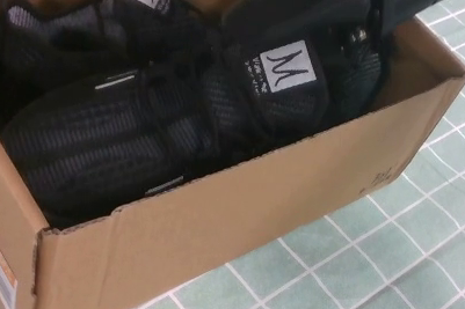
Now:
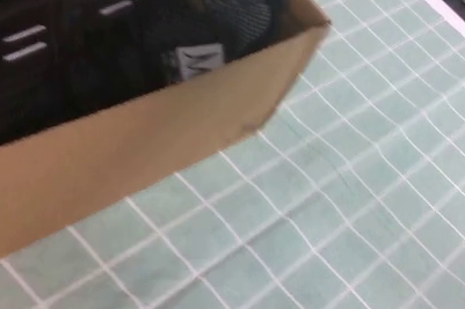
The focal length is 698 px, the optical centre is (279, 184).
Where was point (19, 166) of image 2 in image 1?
[194, 209]
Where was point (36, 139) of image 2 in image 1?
[212, 185]
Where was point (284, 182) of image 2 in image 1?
[429, 222]
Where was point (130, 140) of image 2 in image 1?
[288, 184]
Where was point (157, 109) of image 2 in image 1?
[314, 154]
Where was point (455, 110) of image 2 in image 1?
out of view
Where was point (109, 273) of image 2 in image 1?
out of view
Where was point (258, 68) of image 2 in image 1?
[408, 113]
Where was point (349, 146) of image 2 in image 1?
out of view
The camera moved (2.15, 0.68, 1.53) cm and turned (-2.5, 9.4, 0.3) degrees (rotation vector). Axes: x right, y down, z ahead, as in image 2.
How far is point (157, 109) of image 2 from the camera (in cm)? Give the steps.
Match in image 1: (314, 154)
Lens distortion: small
With the camera's turn undone = (314, 154) rotated by (2.5, -9.4, -0.3) degrees = (199, 123)
Disparity in x = 199 - 157 = 42 px
Pixels from centre = 199 - 279 = -80 px
Depth = (focal length * move right - pixels from centre * move ahead) / disparity = (698 * 2.15 - (-80) * 1.53) / 42 = (1500.7 - (-122.4)) / 42 = 1623.1 / 42 = 38.6 cm
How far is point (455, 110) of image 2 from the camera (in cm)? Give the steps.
Match in image 1: out of view, so can't triangulate
Estimated depth: about 69.9 cm
